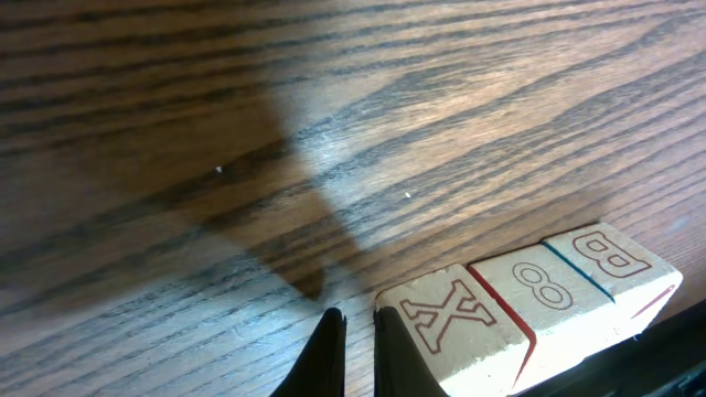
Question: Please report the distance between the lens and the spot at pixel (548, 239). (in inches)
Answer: 5

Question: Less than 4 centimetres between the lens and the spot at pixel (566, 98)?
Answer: no

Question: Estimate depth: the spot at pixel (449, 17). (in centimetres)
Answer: 7

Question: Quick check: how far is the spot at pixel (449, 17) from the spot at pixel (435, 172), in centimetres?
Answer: 3

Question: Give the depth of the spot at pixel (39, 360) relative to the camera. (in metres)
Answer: 0.07

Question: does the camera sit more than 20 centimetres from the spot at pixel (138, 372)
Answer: no

